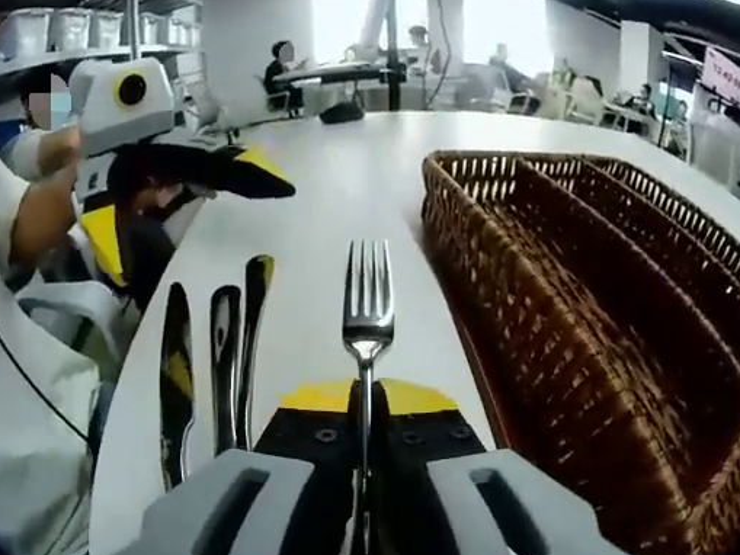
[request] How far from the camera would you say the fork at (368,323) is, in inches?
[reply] Around 5.8 inches.
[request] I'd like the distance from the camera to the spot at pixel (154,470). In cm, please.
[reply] Close to 8.4 centimeters.
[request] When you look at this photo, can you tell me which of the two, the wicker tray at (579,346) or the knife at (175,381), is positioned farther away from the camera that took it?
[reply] I'd go with the knife.
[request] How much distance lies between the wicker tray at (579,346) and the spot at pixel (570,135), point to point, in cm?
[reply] approx 66.9 centimeters
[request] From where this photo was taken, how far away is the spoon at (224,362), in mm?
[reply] Somewhere near 131 millimeters.
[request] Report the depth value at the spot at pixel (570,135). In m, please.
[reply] The spot at pixel (570,135) sits about 0.520 meters away.
